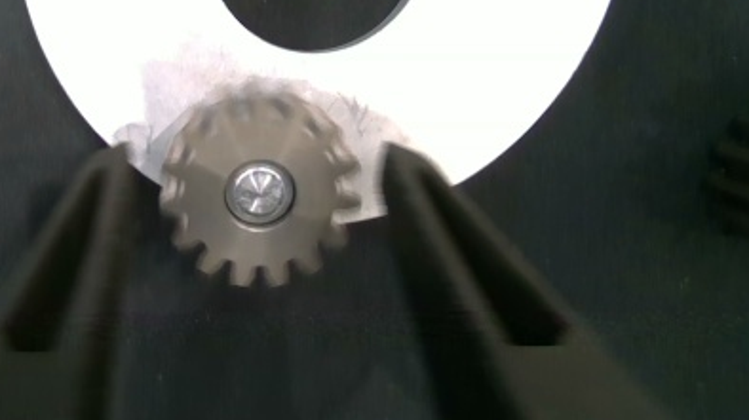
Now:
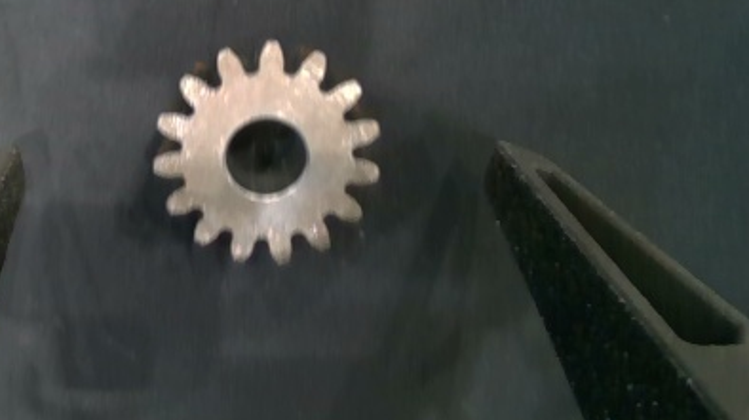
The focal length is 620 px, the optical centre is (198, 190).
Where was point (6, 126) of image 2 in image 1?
[583, 94]
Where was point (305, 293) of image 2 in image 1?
[739, 310]
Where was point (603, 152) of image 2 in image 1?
out of view
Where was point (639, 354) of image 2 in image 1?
on the gripper
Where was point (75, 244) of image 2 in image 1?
[577, 213]
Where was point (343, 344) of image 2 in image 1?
[743, 361]
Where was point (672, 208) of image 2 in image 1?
out of view
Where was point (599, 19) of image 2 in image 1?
out of view
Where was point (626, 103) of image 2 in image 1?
out of view
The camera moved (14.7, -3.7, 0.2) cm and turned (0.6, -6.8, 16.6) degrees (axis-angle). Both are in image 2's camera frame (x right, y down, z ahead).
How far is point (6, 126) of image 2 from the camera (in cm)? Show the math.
Same point in image 1: (583, 94)
Lens distortion: small
With the camera's turn undone = (583, 94) rotated by (-0.6, 6.8, -16.6) degrees = (643, -33)
Shift in x = 643 − 6 = 637 px
Pixels from centre = 643 − 198 = 445 px
Depth = (focal length × move right − pixels from centre × move ahead) / shift = (620 × 14.7 − 445 × 0.2) / 637 = (9114 − 89) / 637 = 9025 / 637 = 14.2 cm
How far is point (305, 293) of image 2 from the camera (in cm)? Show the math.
Same point in image 1: (739, 310)
Lens distortion: small
With the camera's turn undone = (739, 310) rotated by (-0.6, 6.8, -16.6) degrees = (899, 141)
Shift in x = 899 − 305 = 594 px
Pixels from centre = 899 − 198 = 701 px
Depth = (focal length × move right − pixels from centre × move ahead) / shift = (620 × 14.7 − 701 × 0.2) / 594 = (9114 − 140.2) / 594 = 8973.8 / 594 = 15.1 cm
